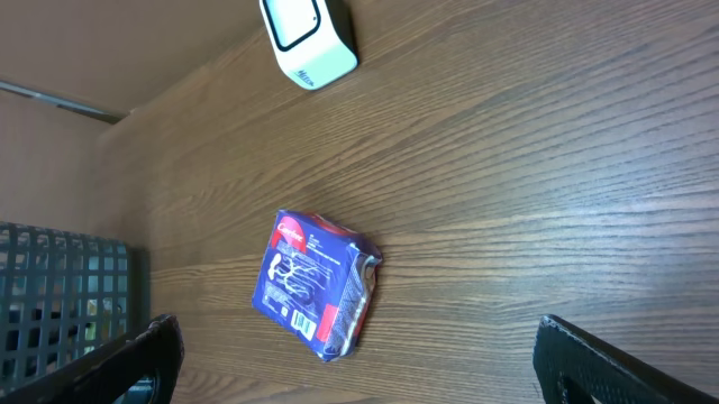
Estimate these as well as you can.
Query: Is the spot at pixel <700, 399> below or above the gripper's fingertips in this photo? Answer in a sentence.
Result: In the photo, the spot at pixel <700, 399> is below the gripper's fingertips.
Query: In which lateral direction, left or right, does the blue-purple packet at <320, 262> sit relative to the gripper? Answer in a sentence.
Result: I'm going with left.
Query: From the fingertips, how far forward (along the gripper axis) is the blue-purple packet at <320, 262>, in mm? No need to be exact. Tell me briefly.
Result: About 233 millimeters, forward only.
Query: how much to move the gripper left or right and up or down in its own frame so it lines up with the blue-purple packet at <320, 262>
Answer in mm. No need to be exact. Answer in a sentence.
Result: Shift 37 millimeters to the left and 136 millimeters down.
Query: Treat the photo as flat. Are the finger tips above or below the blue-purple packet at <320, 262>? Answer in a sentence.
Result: The finger tips appear below the blue-purple packet at <320, 262> in the photo.
